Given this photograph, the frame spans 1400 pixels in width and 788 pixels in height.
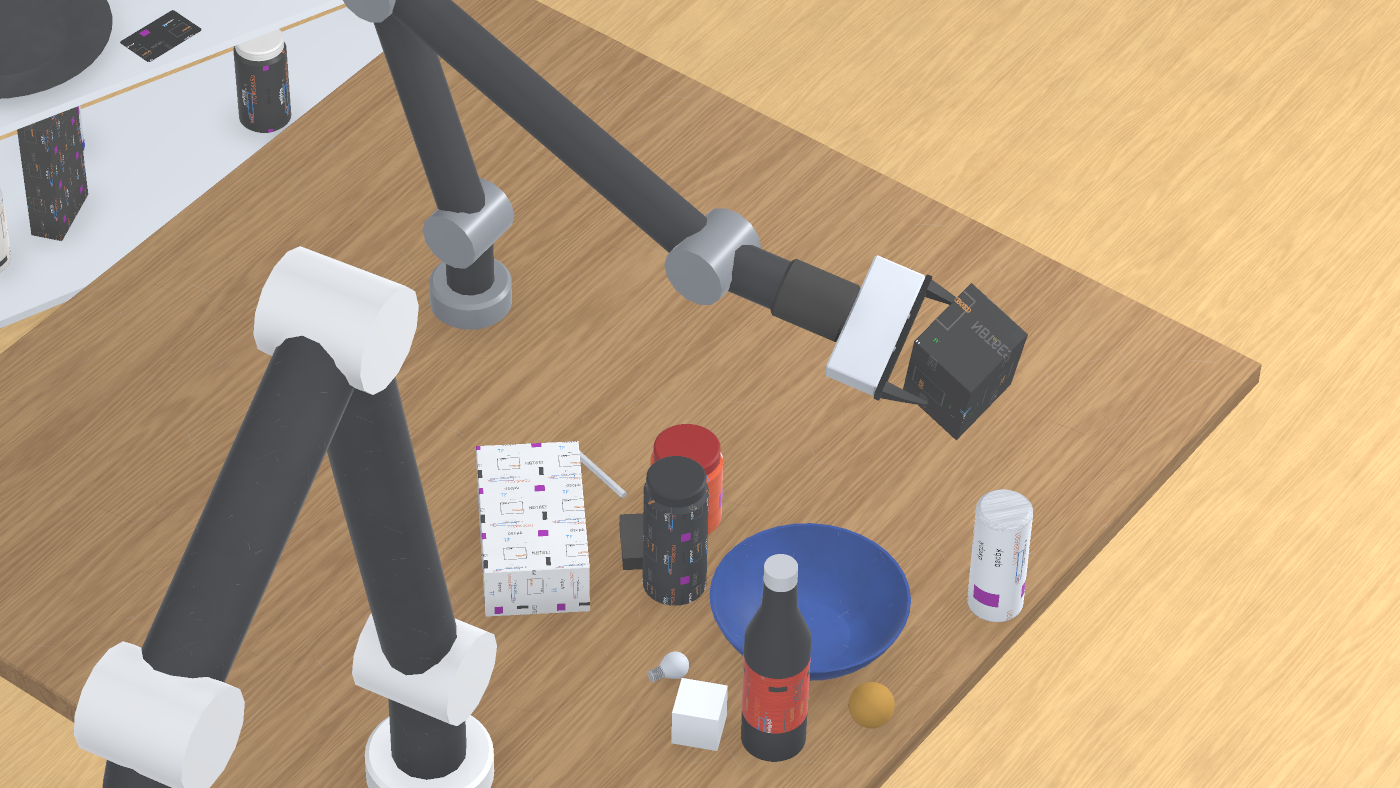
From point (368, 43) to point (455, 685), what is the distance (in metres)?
1.971

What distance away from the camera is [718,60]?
5.351m

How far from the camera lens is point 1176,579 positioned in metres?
4.706

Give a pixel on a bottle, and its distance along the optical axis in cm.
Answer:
(776,668), 360.9 cm

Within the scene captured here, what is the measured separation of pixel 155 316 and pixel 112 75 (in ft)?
2.648

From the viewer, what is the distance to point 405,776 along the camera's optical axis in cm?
363.6

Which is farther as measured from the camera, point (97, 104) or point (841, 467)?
point (97, 104)

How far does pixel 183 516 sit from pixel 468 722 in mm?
407

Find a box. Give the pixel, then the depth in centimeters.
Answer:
(964, 360), 366.3 centimeters

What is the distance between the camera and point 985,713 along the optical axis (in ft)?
14.947

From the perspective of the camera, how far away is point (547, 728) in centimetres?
372.4

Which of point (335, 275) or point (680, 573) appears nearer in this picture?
point (335, 275)

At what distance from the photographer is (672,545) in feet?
12.359

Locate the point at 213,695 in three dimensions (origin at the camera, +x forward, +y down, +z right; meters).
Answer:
(3.030, 0.226, -0.364)

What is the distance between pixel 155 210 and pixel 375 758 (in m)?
1.610

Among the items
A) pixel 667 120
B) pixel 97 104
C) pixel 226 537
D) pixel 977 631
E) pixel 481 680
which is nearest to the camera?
pixel 226 537

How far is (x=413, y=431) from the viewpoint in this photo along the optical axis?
13.097 ft

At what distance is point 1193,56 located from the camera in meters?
5.373

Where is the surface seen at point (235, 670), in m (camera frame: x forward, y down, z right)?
(3.768, 0.257, -0.432)
